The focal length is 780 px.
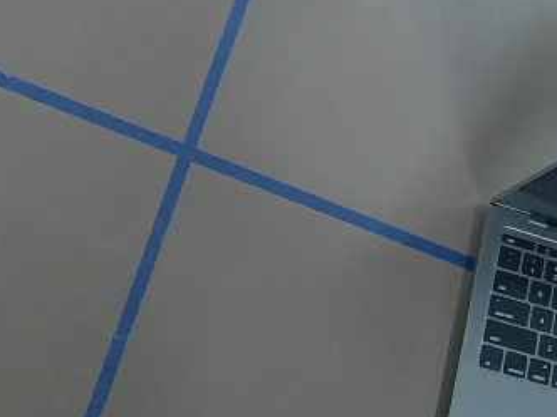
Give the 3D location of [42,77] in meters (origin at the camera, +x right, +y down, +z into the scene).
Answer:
(-0.161, -0.090, 0.522)

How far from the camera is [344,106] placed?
58.4 cm

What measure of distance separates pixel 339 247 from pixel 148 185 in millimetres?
144

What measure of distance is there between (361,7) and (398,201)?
0.149m

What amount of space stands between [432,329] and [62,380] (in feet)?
0.866

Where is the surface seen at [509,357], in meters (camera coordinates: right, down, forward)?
(0.165, 0.108, 0.582)

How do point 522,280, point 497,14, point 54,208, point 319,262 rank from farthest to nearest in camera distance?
point 497,14 > point 522,280 > point 319,262 > point 54,208

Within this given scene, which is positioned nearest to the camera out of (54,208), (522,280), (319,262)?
(54,208)

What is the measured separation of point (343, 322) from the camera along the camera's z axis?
55.6 cm

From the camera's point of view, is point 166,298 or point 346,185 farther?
point 346,185

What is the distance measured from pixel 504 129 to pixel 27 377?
0.395 m

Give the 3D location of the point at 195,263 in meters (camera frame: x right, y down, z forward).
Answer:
(-0.057, 0.038, 0.532)

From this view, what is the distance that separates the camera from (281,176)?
0.560 meters

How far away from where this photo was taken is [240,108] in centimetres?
56.0

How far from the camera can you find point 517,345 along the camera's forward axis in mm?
585

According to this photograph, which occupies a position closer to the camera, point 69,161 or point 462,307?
point 69,161

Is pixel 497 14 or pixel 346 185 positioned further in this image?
pixel 497 14

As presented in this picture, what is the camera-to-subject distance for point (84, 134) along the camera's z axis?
52.4 cm

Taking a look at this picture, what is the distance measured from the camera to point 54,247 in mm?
505

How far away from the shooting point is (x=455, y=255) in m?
0.590

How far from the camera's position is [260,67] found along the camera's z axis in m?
0.570

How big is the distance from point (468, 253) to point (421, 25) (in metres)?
0.176

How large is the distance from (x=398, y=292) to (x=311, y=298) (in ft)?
0.216
